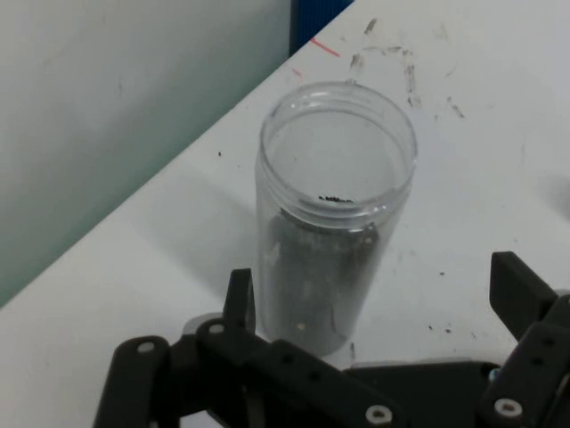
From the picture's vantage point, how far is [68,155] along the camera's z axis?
520 millimetres

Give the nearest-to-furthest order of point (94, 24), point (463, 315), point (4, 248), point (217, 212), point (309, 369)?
1. point (309, 369)
2. point (463, 315)
3. point (217, 212)
4. point (94, 24)
5. point (4, 248)

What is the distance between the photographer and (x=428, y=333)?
1.158ft

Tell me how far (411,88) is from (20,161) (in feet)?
1.139

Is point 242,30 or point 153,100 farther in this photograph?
point 242,30

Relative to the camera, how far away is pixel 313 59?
0.480 m

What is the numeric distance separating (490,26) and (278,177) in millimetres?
407

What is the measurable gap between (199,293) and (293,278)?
0.450 ft

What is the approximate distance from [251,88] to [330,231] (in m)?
0.567

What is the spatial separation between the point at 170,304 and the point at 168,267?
0.090 feet

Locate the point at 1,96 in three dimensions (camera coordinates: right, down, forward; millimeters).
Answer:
(-225, -92, 430)

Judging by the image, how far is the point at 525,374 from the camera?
0.340 feet

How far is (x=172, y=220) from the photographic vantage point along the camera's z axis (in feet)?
1.283

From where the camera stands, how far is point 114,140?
1.844 feet

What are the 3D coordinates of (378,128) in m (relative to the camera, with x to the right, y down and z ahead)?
(0.036, -0.033, 0.209)

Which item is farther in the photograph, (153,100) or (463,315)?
(153,100)

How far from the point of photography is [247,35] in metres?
0.661

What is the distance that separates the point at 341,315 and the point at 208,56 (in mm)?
423

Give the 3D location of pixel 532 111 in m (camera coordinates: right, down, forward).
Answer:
(0.207, -0.086, 0.457)

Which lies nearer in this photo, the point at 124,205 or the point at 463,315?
the point at 463,315

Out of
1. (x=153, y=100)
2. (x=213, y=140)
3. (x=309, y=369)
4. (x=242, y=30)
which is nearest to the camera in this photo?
(x=309, y=369)

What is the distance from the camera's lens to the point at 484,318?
36.0 cm

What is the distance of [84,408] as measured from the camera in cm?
32.6
